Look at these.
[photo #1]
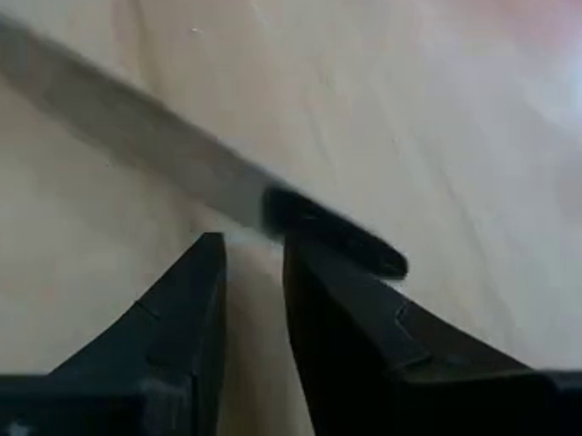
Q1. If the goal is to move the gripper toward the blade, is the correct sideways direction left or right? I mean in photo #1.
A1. left

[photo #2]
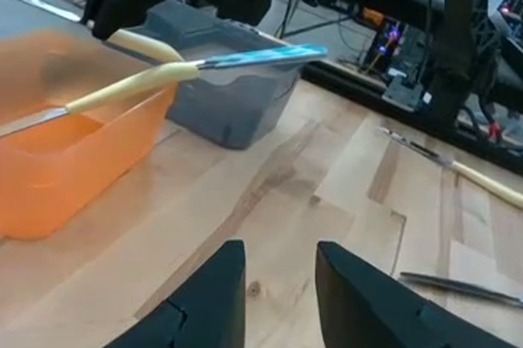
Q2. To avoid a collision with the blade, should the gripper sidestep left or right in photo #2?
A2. right

